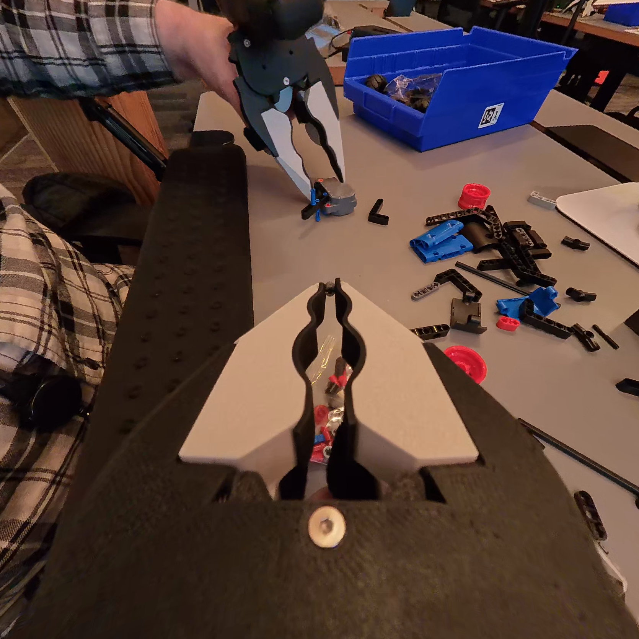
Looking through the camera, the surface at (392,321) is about 10.4 cm away.
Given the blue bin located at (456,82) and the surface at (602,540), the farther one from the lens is the blue bin located at (456,82).
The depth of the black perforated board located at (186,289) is 25.5 cm.
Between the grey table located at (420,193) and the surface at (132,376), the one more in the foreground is the surface at (132,376).
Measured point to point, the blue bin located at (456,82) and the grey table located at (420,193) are 15.4 cm apart.
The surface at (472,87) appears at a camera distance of 40.7 cm.
